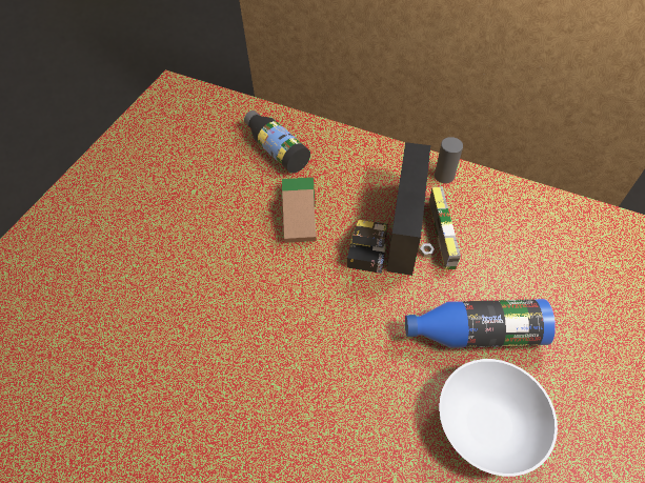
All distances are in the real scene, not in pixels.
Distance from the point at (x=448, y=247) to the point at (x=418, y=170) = 12.6 cm
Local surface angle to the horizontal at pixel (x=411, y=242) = 90°
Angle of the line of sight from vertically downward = 34°
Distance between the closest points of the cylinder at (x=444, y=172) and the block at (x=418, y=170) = 3.1 cm
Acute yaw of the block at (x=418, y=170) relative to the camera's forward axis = 13°
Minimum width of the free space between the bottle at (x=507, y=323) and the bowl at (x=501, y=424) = 2.7 cm
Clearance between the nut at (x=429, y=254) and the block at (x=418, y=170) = 0.7 cm
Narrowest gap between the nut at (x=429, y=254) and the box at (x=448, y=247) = 1.1 cm
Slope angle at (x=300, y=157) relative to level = 89°
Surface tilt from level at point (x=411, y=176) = 0°
